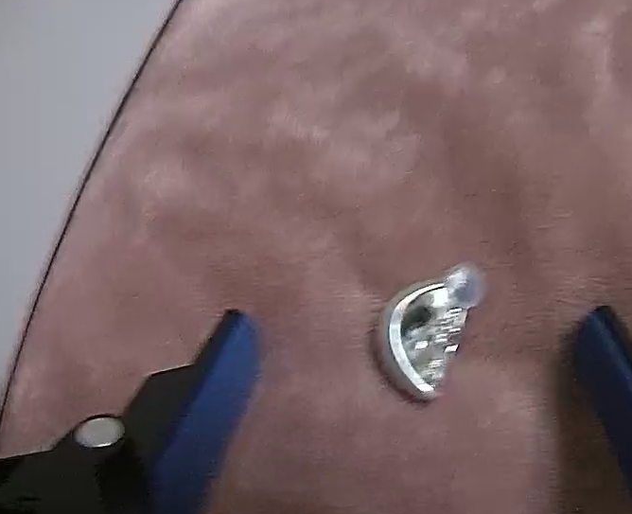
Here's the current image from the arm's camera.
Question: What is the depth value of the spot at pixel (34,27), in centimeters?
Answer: 11.8 cm

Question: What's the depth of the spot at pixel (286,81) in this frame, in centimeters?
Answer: 15.9 cm

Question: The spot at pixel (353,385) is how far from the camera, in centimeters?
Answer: 11.7 cm

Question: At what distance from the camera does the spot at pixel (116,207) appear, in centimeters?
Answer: 14.7 cm

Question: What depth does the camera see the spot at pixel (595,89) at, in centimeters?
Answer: 14.1 cm

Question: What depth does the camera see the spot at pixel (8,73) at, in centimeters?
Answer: 11.3 cm

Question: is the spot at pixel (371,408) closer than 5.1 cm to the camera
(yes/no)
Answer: no

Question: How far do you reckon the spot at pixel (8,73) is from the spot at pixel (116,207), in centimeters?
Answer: 4.6 cm

